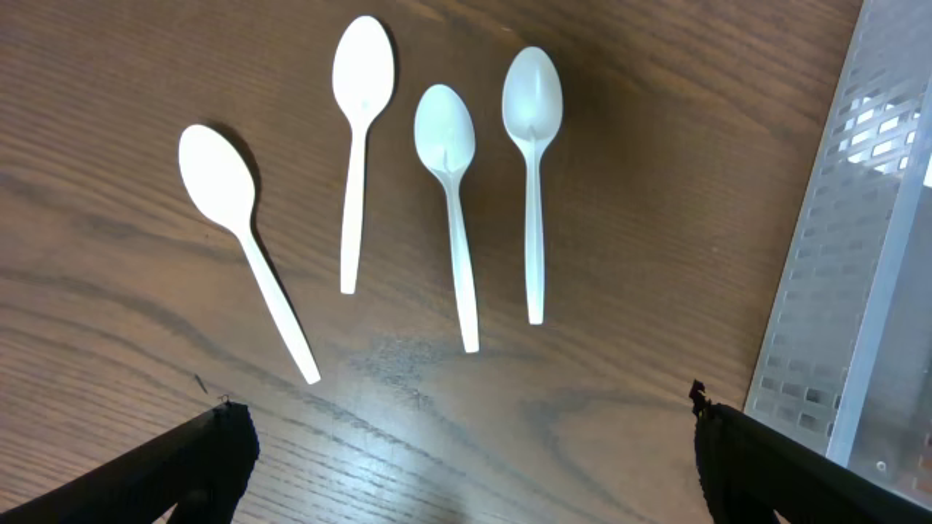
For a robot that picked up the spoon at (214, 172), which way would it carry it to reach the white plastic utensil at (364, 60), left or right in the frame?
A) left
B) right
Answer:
B
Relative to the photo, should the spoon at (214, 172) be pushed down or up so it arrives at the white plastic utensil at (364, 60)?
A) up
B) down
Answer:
A
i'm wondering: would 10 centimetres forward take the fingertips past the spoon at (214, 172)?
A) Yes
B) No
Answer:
B
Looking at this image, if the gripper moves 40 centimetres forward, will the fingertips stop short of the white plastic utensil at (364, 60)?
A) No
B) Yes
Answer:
A
